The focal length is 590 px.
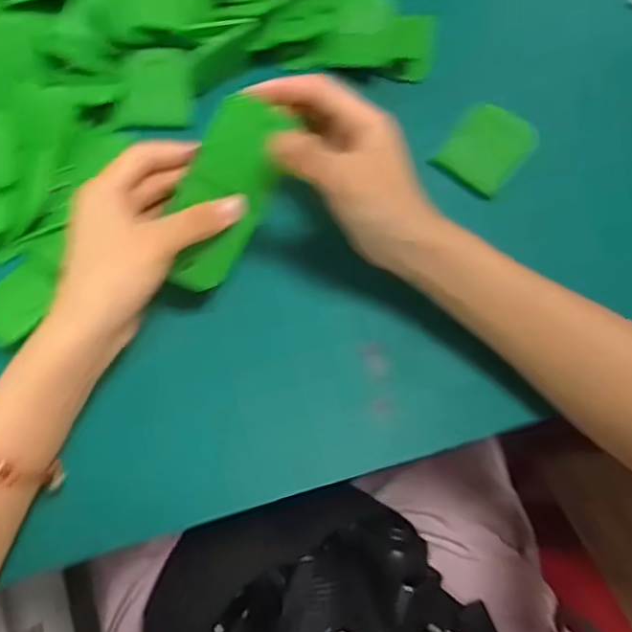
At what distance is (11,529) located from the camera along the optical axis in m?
0.30

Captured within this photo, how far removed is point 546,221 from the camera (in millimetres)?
700

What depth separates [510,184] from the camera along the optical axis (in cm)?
72.9

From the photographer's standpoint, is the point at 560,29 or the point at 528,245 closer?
the point at 560,29

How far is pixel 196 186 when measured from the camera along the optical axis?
1.062 feet

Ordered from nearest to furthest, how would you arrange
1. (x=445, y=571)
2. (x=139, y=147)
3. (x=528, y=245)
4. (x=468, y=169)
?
(x=139, y=147) → (x=468, y=169) → (x=445, y=571) → (x=528, y=245)

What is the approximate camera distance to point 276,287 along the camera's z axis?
1.221 ft

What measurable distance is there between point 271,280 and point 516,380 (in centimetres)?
15.9

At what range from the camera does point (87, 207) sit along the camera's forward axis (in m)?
0.29

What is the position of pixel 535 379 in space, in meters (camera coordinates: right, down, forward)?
(0.126, 0.034, 0.375)

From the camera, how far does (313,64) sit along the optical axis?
45.3cm

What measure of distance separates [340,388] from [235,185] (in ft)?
0.45

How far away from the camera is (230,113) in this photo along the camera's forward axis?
1.016 ft

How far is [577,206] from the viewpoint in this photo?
646 millimetres

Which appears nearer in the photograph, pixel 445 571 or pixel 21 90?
pixel 21 90

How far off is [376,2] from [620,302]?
422mm

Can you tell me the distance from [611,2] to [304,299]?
0.40m

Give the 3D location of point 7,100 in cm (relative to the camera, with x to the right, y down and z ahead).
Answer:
(-20.7, -14.5, 36.1)

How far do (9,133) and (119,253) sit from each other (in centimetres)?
15.1

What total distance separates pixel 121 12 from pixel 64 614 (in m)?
0.89

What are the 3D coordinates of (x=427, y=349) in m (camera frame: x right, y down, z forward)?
(0.066, 0.018, 0.379)

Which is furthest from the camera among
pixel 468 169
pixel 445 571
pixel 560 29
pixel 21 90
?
pixel 560 29
